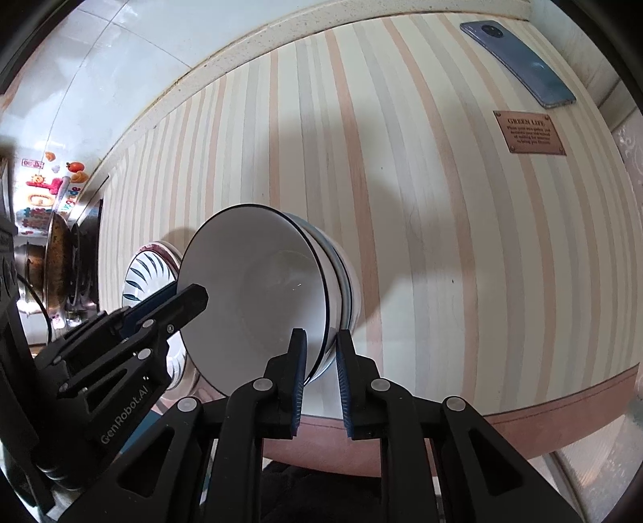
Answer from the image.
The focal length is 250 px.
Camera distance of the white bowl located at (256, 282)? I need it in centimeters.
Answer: 16.8 centimeters.
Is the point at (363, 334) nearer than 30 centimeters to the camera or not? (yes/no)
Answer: Yes.
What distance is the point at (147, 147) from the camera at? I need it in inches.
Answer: 13.7 inches.
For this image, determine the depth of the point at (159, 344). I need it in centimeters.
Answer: 10.0 centimeters.
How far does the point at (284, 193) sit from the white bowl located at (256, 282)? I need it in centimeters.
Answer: 10.5 centimeters.
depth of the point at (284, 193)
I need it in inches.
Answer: 9.1 inches.
